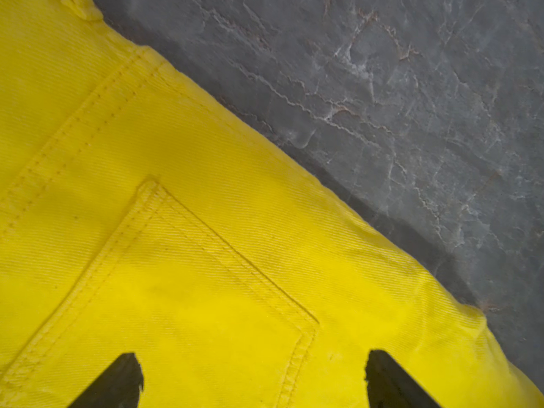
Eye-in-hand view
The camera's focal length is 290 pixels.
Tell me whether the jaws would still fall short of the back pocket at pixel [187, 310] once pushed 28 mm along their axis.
Yes
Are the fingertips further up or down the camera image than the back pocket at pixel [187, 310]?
Down
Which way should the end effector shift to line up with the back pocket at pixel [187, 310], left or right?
left
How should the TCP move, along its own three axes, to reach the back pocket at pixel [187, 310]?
29 mm to the left, 21 mm down, 46 mm forward
